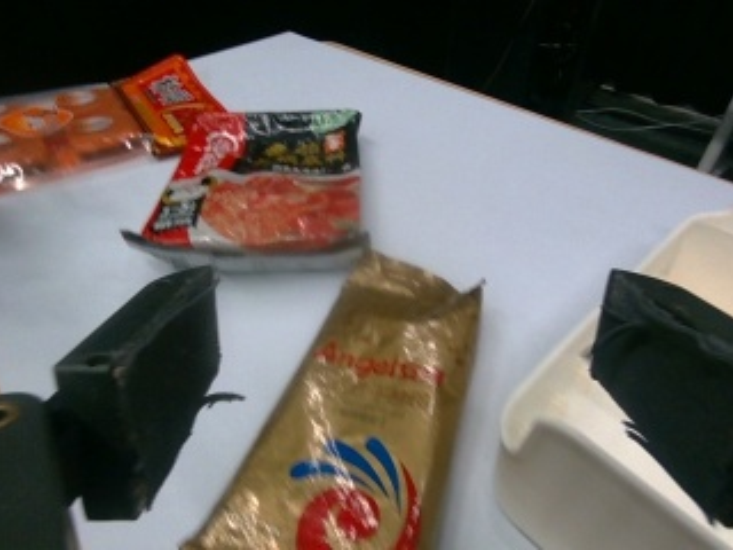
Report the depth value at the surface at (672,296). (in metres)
Around 0.081 metres

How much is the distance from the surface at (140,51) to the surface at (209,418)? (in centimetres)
Around 120.1 centimetres

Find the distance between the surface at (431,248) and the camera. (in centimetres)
Around 35.1 centimetres

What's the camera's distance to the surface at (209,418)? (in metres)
Around 0.249 metres

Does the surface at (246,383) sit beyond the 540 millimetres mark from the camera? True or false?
False

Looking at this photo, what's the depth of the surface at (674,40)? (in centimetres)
Around 186.6 centimetres

